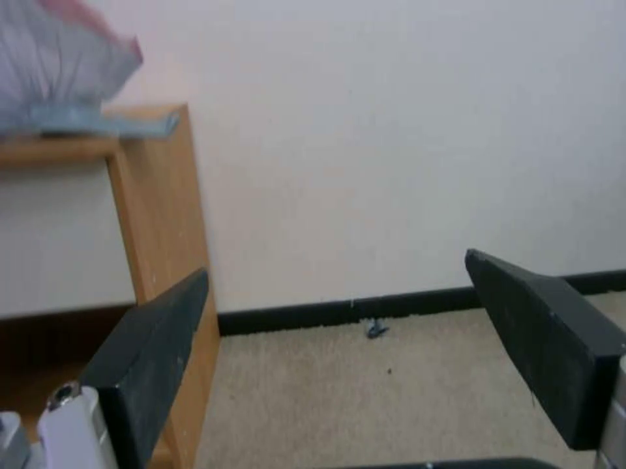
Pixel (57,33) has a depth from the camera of 37 centimetres.
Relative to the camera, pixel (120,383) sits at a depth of 7 centimetres.
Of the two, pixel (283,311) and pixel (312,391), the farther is pixel (283,311).
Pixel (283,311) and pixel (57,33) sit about 65 centimetres from each other.
